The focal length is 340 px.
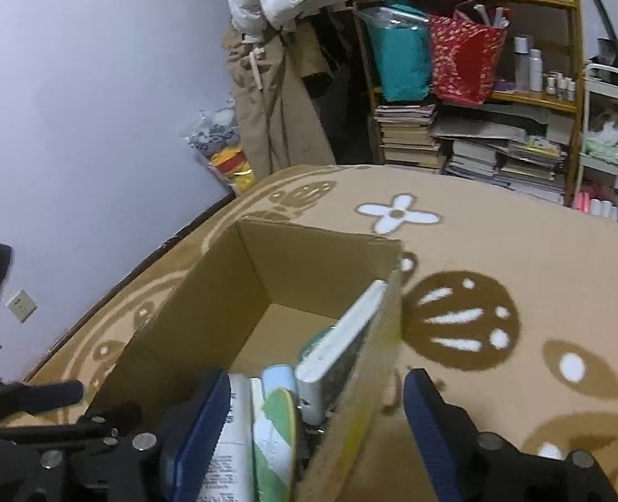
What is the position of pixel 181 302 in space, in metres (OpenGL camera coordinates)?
(-0.094, -0.036, -0.236)

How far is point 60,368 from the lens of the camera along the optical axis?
0.363m

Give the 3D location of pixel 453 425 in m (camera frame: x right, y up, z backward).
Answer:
(0.039, -0.046, -0.076)

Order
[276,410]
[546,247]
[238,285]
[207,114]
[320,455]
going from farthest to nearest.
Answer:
[207,114] → [546,247] → [238,285] → [276,410] → [320,455]

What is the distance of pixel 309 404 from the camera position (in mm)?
188

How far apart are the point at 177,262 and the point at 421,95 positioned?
870 mm

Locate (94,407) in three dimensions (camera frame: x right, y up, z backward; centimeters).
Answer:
(-13.8, -9.5, -16.8)

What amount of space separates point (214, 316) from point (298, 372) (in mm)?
118

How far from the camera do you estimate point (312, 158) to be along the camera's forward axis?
3.917ft

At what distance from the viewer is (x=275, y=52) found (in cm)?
96.1

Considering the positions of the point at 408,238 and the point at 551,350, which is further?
the point at 408,238

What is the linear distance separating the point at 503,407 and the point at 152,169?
124.9 centimetres

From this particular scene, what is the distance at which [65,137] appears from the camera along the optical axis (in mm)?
855

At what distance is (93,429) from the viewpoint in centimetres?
12.5

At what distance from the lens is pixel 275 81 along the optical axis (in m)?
1.026

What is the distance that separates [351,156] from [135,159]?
803 millimetres

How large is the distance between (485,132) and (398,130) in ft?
0.944

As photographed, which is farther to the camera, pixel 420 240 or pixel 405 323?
pixel 420 240

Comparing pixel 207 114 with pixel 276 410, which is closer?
pixel 276 410

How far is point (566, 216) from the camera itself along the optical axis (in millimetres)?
357

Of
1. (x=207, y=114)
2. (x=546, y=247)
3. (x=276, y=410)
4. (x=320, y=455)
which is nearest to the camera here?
(x=320, y=455)

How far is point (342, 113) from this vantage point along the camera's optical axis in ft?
3.948

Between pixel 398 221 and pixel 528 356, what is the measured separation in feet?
0.759
